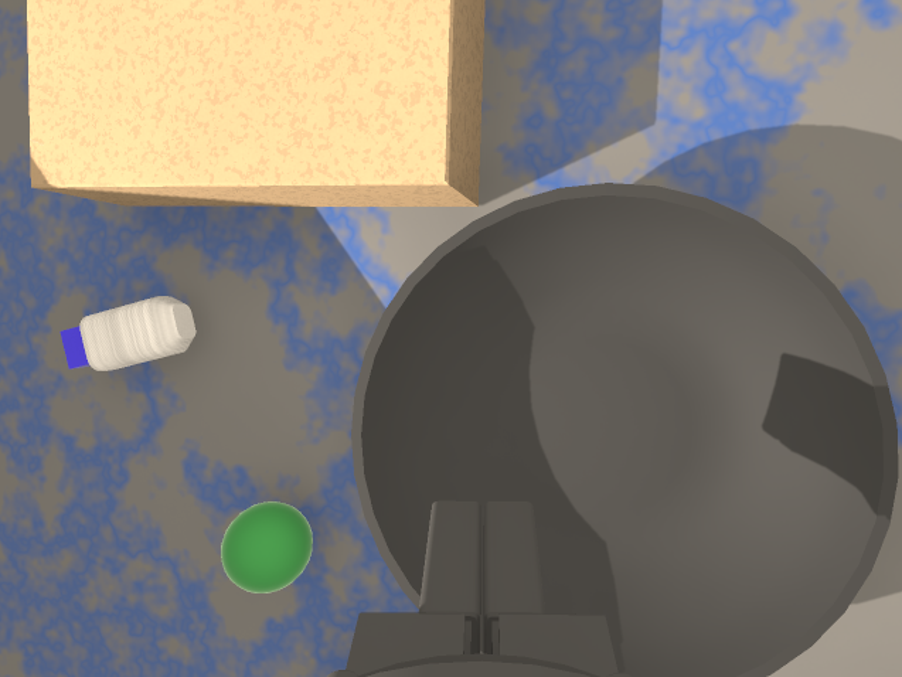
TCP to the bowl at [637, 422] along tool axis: 0.05 metres
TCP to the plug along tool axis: 0.08 metres
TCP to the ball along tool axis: 0.04 metres
